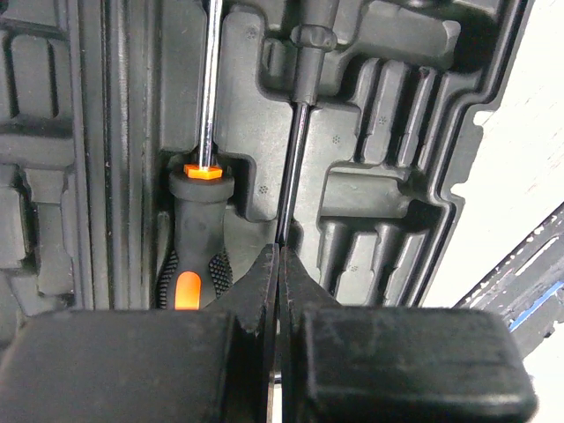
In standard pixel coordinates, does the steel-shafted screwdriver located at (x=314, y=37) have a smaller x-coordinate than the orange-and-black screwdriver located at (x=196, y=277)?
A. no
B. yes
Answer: A
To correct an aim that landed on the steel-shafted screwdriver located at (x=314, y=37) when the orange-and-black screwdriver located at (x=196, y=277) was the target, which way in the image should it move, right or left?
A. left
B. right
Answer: A
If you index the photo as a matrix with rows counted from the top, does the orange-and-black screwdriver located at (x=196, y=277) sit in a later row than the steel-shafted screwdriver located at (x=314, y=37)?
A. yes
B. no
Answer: A
